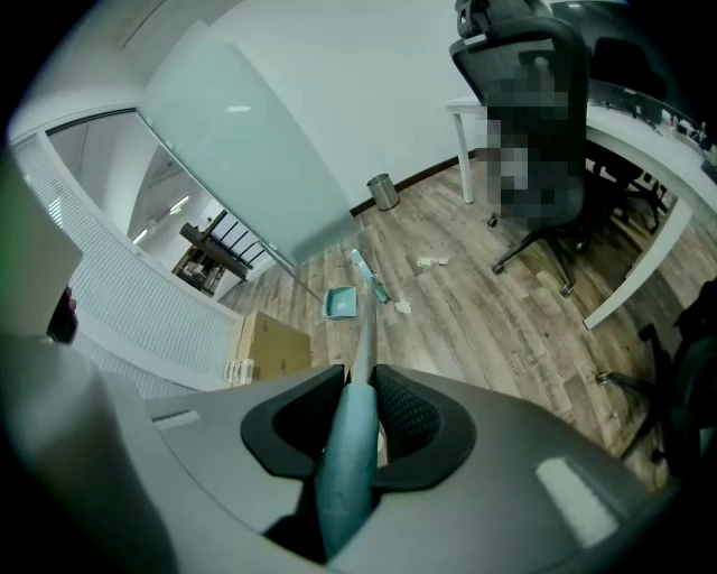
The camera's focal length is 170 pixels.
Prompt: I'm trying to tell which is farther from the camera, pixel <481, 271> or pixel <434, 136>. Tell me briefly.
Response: Measured from the camera, the farther of pixel <481, 271> and pixel <434, 136> is pixel <434, 136>.

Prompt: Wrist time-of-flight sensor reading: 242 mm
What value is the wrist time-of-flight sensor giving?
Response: 242 mm

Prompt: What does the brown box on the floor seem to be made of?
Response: Cardboard

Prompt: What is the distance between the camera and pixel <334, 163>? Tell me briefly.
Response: Pixel <334, 163> sits 4.6 ft from the camera.

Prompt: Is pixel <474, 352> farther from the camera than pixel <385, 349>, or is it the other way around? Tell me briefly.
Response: Checking pixel <474, 352> against pixel <385, 349>, the farther from the camera turns out to be pixel <385, 349>.

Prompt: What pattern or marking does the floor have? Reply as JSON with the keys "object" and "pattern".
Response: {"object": "floor", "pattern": "wood-grain planks"}

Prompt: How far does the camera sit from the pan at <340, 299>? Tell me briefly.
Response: In camera coordinates, the pan at <340, 299> has a depth of 4.0 ft.

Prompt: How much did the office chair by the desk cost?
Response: Can't tell from the photo

